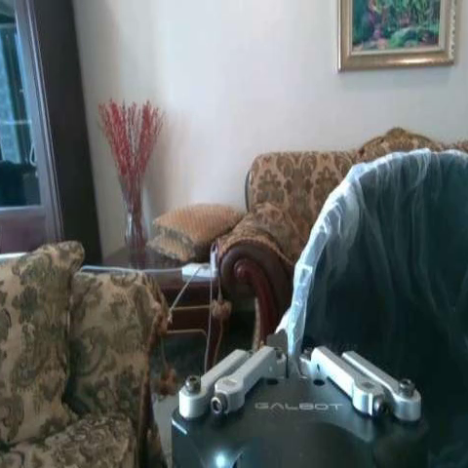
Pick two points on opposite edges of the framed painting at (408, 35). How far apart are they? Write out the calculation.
Actual span ≈ 80.6 cm
Edges: (339, 35), (454, 35)
Apparent span = 454 - 339 = 115 px
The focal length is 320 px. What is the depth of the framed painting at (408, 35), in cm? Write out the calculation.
Depth = focal length × actual span / apparent span = 320 × 80.6 / 115 = 224.3 cm
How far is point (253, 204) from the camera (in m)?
2.035
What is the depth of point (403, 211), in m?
0.255
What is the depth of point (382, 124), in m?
2.283
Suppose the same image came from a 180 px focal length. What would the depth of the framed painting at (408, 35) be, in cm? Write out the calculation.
Depth = focal length × actual span / apparent span = 180 × 80.6 / 115 = 126.2 cm
